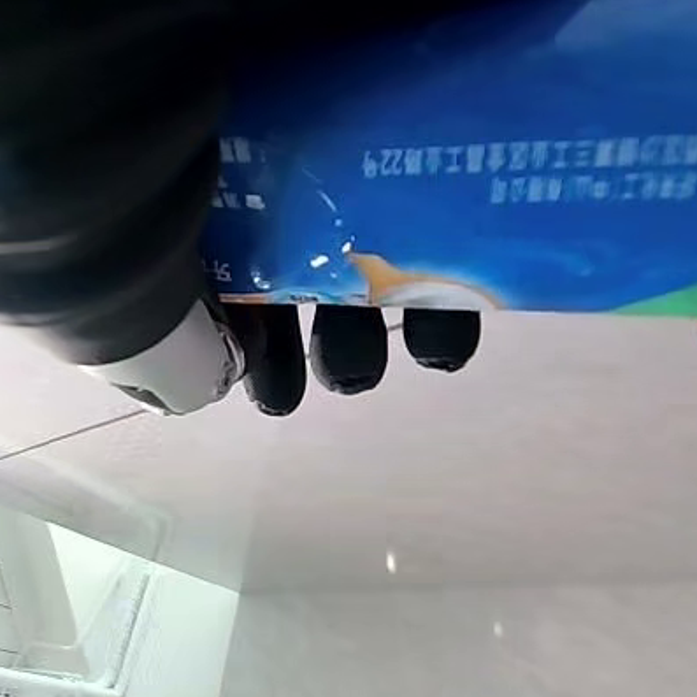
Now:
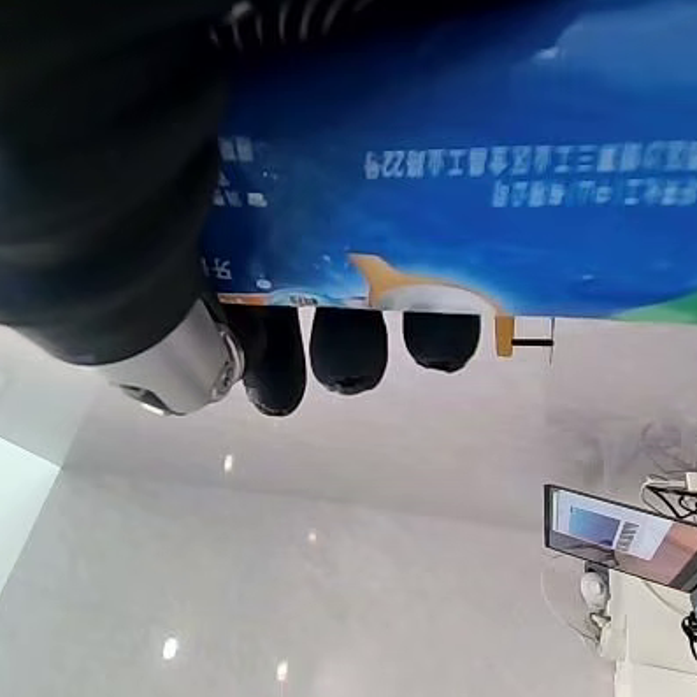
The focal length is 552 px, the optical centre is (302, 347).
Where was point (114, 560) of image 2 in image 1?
[313, 685]
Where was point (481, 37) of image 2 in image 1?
on the gripper
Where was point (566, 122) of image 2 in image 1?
on the gripper
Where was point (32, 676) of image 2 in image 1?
out of view
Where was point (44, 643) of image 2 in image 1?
out of view
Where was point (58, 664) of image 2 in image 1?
out of view
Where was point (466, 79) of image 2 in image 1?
on the gripper
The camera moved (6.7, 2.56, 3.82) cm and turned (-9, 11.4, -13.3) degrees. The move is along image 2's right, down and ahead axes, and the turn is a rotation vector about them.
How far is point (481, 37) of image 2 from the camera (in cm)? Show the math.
Match in image 1: it moves with the camera, so can't triangulate
Estimated depth ≈ 7.4 cm
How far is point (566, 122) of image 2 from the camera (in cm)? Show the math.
Match in image 1: it moves with the camera, so can't triangulate
Estimated depth ≈ 7.6 cm
